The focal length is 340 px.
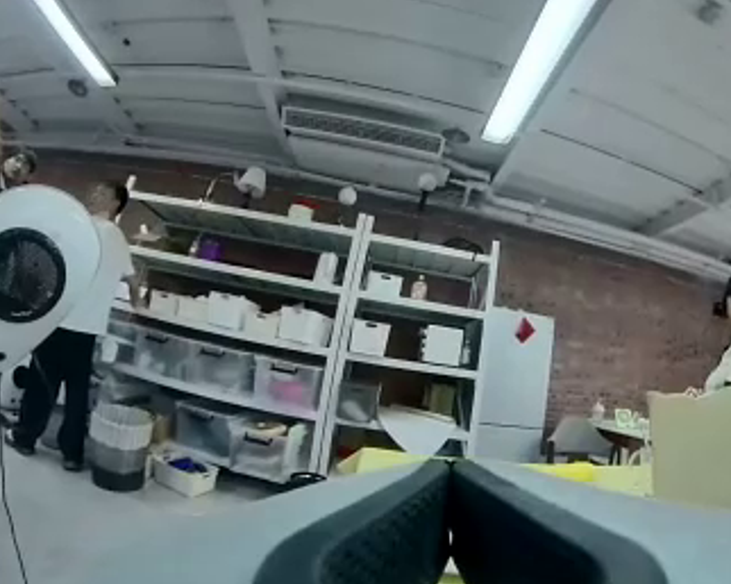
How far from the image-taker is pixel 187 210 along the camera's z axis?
2708 mm

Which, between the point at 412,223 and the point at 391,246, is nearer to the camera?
the point at 391,246

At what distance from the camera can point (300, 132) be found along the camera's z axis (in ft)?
8.859

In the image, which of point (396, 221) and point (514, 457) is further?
point (396, 221)

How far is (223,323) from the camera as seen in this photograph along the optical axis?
236.5cm

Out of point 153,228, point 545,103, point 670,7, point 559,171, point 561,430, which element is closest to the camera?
point 670,7

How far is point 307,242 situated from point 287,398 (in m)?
1.275

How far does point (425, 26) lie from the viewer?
174.7 cm

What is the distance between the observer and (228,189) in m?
3.277

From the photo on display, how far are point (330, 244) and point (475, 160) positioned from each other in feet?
5.018

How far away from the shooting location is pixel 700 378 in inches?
109.65

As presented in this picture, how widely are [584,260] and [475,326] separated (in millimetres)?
1672

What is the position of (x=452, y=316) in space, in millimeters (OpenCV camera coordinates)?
(646, 189, 2493)

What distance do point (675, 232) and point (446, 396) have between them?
338.5 cm

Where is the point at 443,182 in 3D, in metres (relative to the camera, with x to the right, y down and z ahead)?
(0.640, -0.933, 2.777)

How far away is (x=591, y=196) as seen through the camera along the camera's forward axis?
287.5 centimetres

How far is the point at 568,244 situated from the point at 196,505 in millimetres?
3806

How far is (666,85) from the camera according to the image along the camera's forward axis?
1.443 metres

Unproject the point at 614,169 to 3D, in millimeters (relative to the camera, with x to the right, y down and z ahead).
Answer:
(2129, -1113, 2395)

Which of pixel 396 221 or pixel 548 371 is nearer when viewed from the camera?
pixel 548 371

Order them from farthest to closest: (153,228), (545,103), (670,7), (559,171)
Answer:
1. (153,228)
2. (559,171)
3. (545,103)
4. (670,7)

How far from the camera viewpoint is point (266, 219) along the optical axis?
255.1 cm

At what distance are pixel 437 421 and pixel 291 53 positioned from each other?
2785 millimetres
